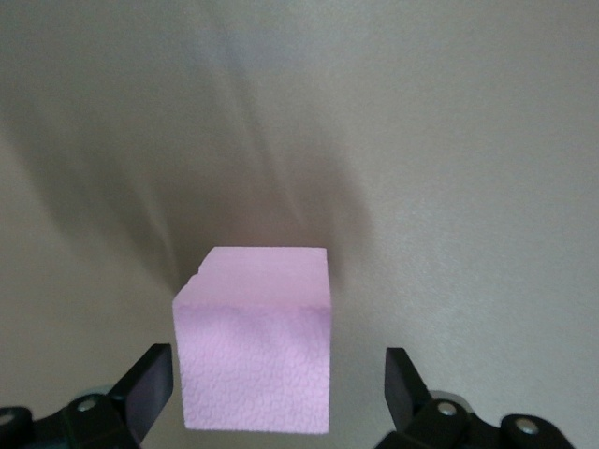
i need the depth for the desk @ (450, 141)
(in millimeters) -> ~175 millimeters
How long would a straight line from the pink block @ (255, 350) to the desk @ (450, 141) be (millimeters)? -> ~131 millimeters
What's the camera's distance to the surface at (151, 249) (millimeters)? -> ~194 millimeters
Of the two, the pink block @ (255, 350) and the surface at (116, 434), which is closest to the camera? -> the surface at (116, 434)
Is the surface at (137, 98) at less than 80 millimeters from the camera? (Y/N) -> N
Of the surface at (387, 345) and the surface at (404, 20), which one is farther from the camera? -> the surface at (387, 345)
How far does the surface at (177, 143) lie from the point of view of this shot (millimeters)? -> ~178 millimeters
I want to know how far the surface at (143, 137) is from the camera. (in millimeters) -> ~178 millimeters
